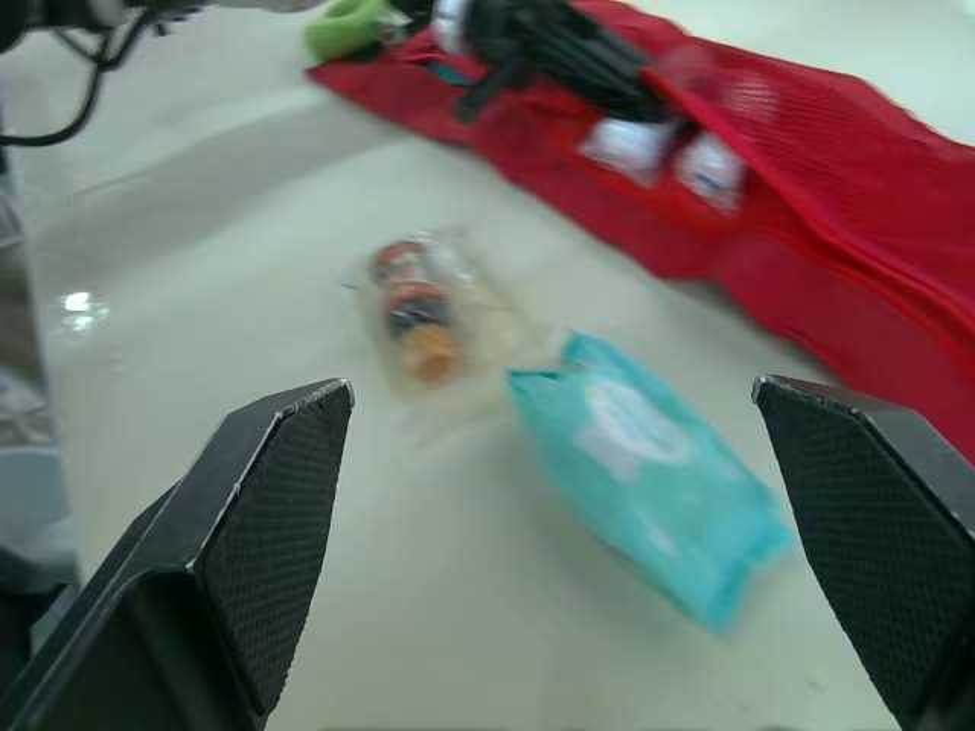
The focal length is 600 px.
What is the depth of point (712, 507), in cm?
17.3
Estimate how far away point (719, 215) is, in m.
0.26
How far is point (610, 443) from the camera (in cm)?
18.4
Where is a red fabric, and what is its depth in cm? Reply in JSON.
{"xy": [847, 252], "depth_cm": 23.0}
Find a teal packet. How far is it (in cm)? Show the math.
Location: (645, 471)
Opposite edges: (538, 370), (751, 573)
Size in the image = √((751 − 538)² + (573 − 370)²) = 294 px
Physical size ≈ 9.1 cm
Depth = focal length × physical size / size in the image = 600 × 9.1 / 294 = 18.6 cm
